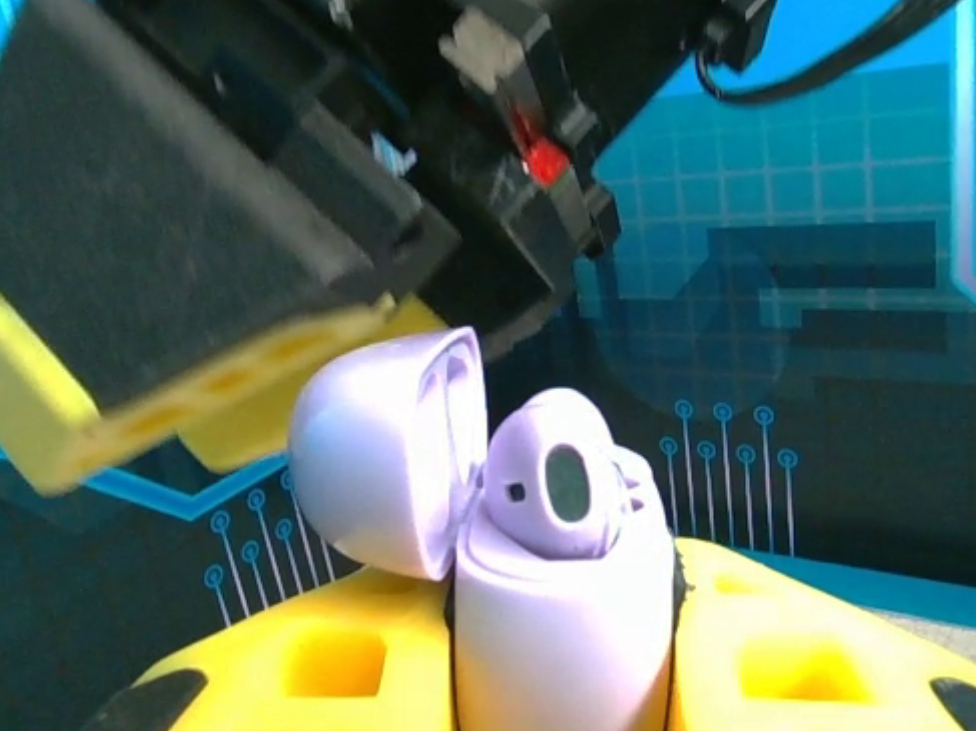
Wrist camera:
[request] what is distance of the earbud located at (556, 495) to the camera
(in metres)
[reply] 0.073 metres.
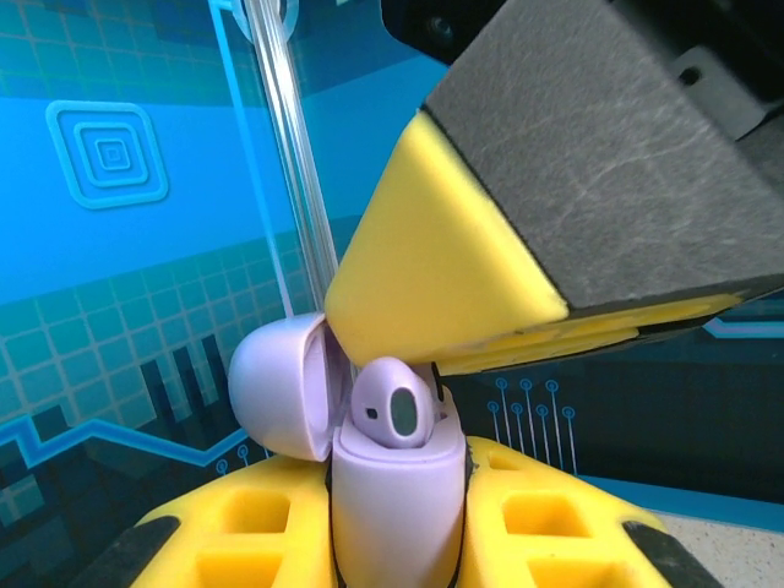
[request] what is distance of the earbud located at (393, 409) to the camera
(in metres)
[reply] 0.069 metres.
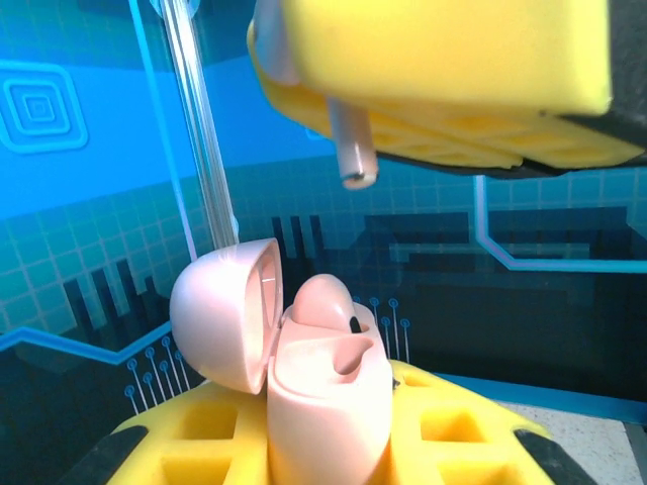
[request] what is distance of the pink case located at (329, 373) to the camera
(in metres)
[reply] 0.065 metres.
